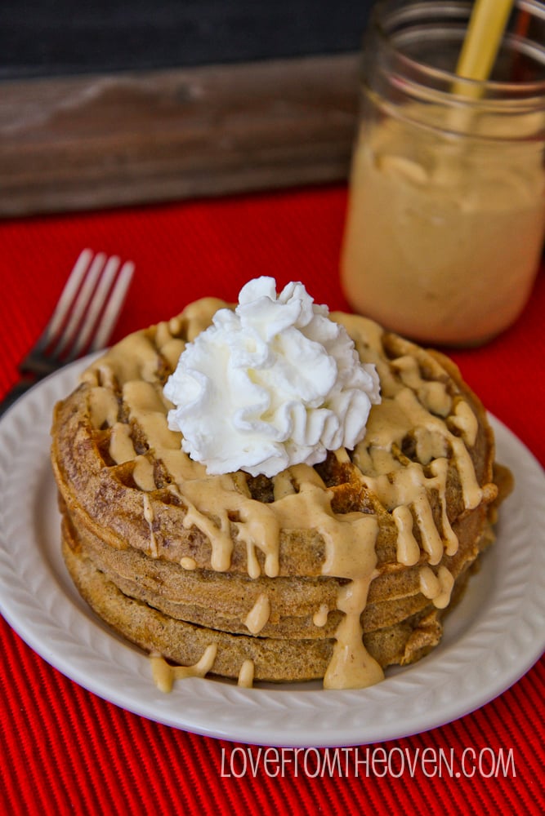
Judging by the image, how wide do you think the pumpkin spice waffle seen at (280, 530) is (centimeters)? Best guess: 14 centimeters.
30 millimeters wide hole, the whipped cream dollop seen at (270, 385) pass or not No
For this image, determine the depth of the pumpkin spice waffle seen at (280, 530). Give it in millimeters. It's roughly 462 millimeters from the lens.
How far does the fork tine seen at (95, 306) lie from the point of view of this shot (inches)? It's roughly 26 inches from the lens.
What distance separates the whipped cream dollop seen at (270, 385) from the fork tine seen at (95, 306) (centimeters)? They're about 19 centimeters apart.
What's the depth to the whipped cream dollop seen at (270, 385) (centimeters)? Estimated at 48 centimeters.
